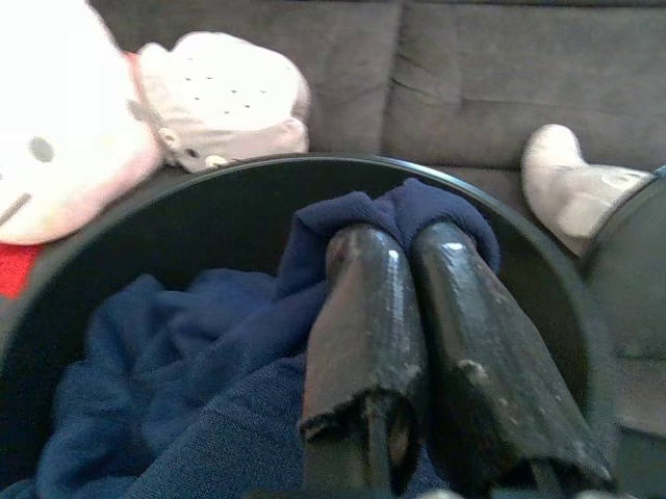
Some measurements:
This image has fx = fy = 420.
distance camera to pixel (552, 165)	70cm
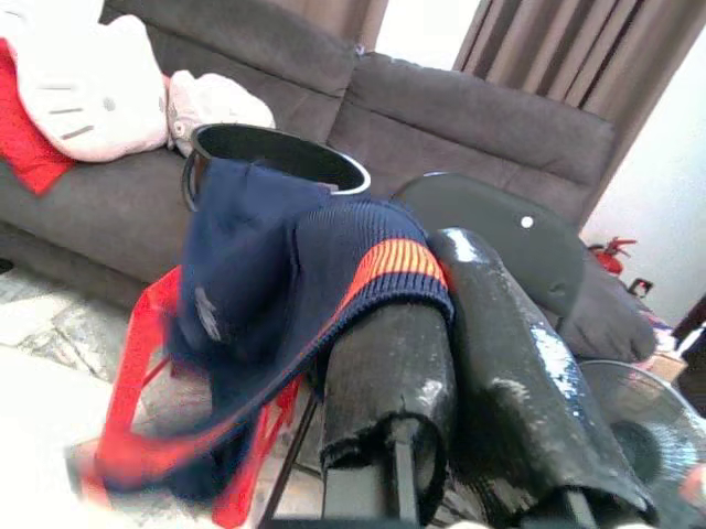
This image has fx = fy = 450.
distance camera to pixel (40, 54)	94cm
